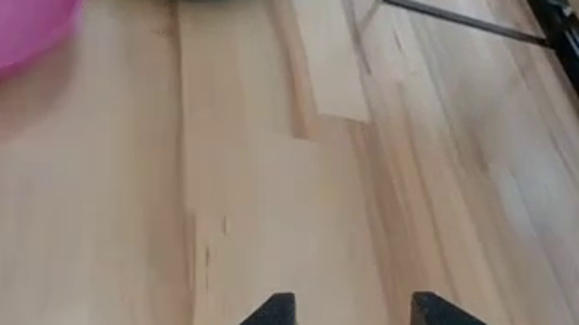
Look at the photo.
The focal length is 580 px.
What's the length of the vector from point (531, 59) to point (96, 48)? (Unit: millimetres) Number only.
416

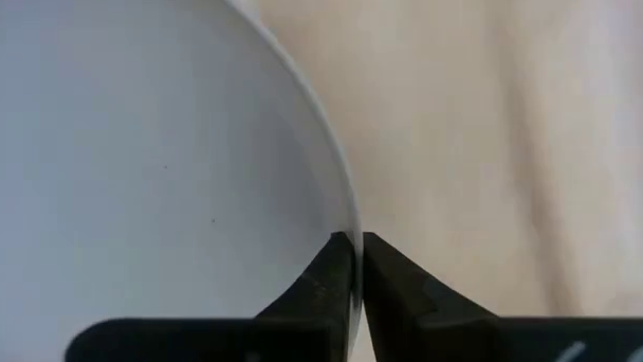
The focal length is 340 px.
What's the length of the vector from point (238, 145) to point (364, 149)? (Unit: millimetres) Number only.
49

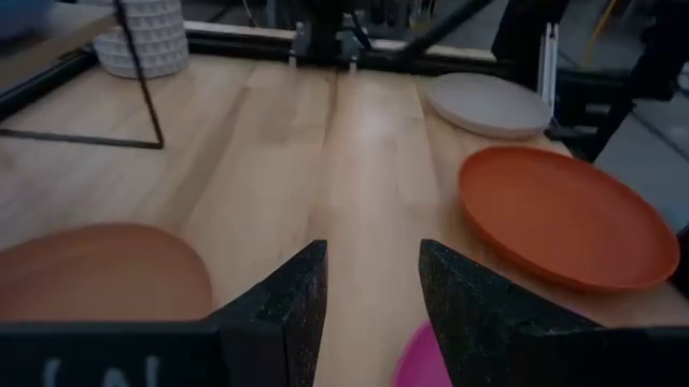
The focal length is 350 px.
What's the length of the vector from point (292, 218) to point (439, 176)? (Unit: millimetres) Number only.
183

